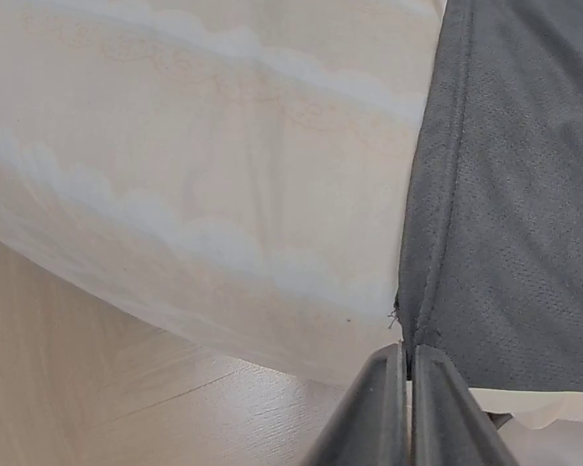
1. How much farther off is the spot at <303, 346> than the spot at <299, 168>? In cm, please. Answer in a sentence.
With the spot at <299, 168> set to zero depth, the spot at <303, 346> sits at 2.2 cm.
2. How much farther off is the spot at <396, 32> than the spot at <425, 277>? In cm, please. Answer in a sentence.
With the spot at <425, 277> set to zero depth, the spot at <396, 32> sits at 3.2 cm.
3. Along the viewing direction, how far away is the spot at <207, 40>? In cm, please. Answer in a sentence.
The spot at <207, 40> sits 13.3 cm from the camera.
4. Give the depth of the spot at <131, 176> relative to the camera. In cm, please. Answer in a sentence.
The range from the camera to the spot at <131, 176> is 12.4 cm.
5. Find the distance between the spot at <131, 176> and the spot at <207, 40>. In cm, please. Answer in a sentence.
The segment joining the spot at <131, 176> and the spot at <207, 40> has a length of 6.3 cm.
